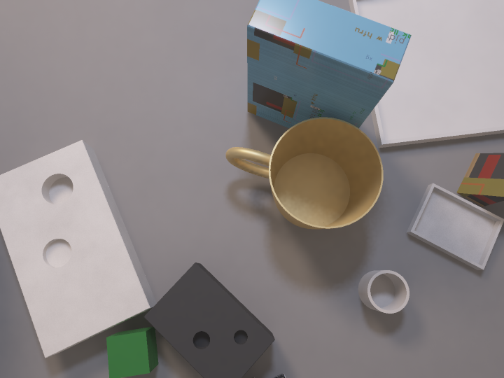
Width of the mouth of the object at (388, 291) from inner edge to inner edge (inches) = 1.3
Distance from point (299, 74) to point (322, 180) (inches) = 5.1
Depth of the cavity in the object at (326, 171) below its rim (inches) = 2.9
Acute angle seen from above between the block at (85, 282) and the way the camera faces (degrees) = 28
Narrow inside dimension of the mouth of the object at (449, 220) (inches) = 1.9
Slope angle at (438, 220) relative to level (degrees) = 0
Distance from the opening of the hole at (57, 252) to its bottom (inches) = 0.2
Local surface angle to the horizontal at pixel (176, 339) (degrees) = 0
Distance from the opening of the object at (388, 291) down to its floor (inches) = 1.1
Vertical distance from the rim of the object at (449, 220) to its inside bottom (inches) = 0.3
